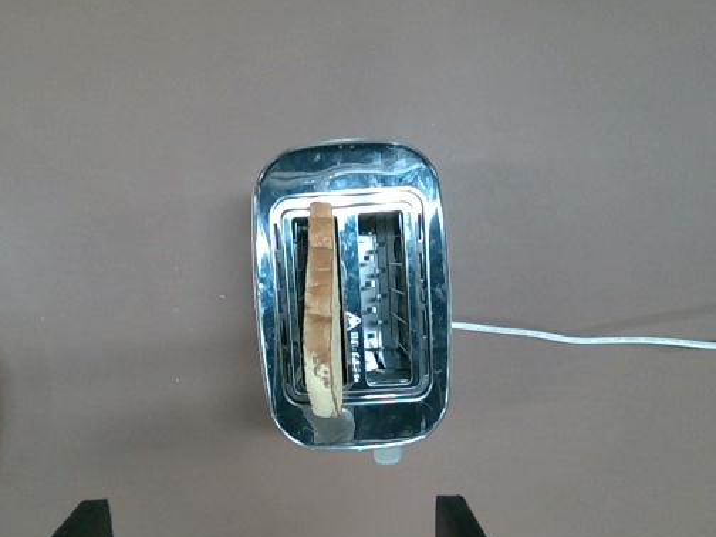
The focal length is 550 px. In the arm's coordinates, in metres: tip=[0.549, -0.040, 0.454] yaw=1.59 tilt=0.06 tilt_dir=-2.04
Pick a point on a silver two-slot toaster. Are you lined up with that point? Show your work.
Silver two-slot toaster: at (381, 188)
Going straight down, the gripper lands at: (306, 373)
Error right in the picture ≈ 0.056 m
Error up in the picture ≈ 0.128 m
Picture right, in the arm's axes = (cos(yaw), sin(yaw)) = (cos(1.59), sin(1.59)) = (-0.019, 1.000)
Picture up, in the arm's axes = (-sin(yaw), cos(yaw)) = (-1.000, -0.019)
Move = error right * picture right + error up * picture up = 0.056 * (-0.019, 1.000) + 0.128 * (-1.000, -0.019) = (-0.129, 0.054) m
Target = tip + move = (0.549, -0.040) + (-0.129, 0.054) = (0.420, 0.014) m
Distance to move = sqrt((-0.129)^2 + 0.054^2) = 0.140 m
Lined up (within 0.02 m)? 0.140 >= 0.02, so no
